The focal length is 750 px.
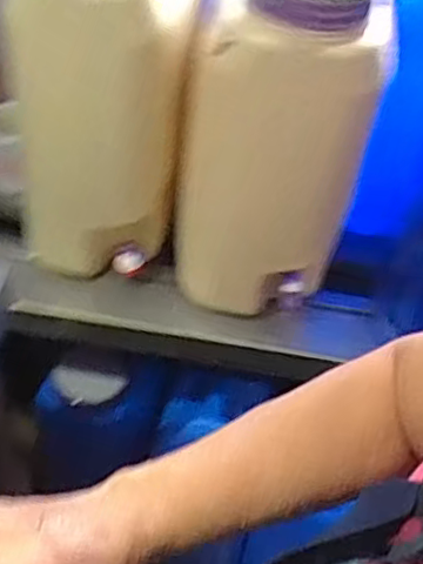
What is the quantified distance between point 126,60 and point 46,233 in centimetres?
32.4

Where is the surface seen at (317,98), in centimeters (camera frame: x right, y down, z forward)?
(10.1, -17.6, 74.2)

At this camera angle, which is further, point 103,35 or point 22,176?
point 22,176

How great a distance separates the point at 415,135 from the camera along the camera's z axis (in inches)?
37.49

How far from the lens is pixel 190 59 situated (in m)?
0.736

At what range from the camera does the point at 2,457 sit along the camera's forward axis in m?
1.361

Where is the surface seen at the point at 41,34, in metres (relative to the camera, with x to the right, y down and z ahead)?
(-0.159, -0.230, 0.709)

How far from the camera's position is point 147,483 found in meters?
0.422

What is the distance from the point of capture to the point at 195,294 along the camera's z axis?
961 millimetres

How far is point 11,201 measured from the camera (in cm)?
109.7

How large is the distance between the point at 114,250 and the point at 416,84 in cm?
40.5

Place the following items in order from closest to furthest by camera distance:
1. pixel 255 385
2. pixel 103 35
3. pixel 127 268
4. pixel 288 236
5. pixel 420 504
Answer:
pixel 420 504 < pixel 103 35 < pixel 288 236 < pixel 127 268 < pixel 255 385

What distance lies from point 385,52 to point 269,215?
218 millimetres

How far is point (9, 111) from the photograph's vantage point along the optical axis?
103.1 centimetres

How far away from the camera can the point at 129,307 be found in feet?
3.188

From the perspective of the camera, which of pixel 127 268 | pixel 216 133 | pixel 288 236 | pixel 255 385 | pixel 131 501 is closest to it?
pixel 131 501

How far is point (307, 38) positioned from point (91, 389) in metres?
0.680

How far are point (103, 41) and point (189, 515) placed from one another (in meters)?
0.468

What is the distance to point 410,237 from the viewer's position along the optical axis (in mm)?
1097

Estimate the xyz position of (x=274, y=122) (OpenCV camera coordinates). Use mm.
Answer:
(63, -160, 776)

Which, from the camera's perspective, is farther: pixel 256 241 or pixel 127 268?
pixel 127 268

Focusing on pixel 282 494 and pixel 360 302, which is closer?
pixel 282 494

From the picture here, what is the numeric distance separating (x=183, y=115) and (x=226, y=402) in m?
0.544
